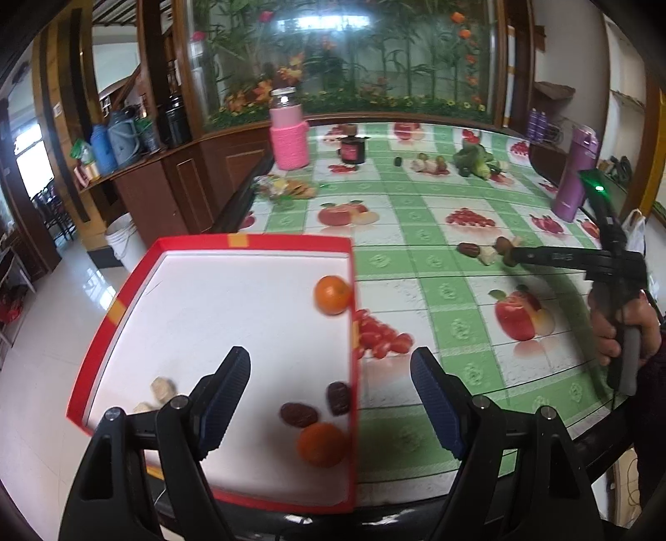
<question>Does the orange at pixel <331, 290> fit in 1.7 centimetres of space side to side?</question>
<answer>no</answer>
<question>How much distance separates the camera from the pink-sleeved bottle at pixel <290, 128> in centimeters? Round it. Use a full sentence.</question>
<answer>From the lens, the pink-sleeved bottle at pixel <290, 128> is about 45 centimetres away.</answer>
